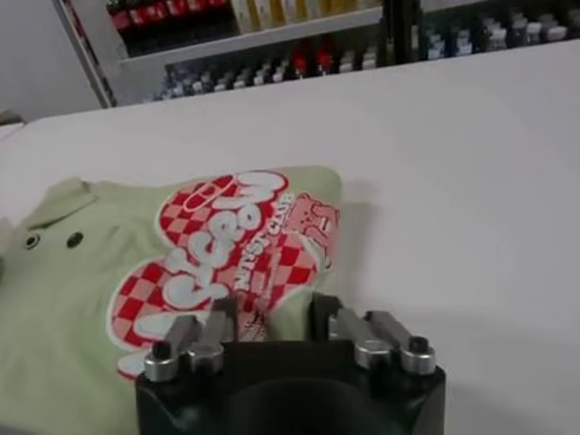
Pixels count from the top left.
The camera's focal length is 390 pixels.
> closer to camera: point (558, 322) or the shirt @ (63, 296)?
point (558, 322)
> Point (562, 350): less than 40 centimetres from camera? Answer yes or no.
yes
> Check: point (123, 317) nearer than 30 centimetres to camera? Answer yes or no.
yes
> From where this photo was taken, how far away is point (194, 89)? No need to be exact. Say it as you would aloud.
one hundred forty-one centimetres
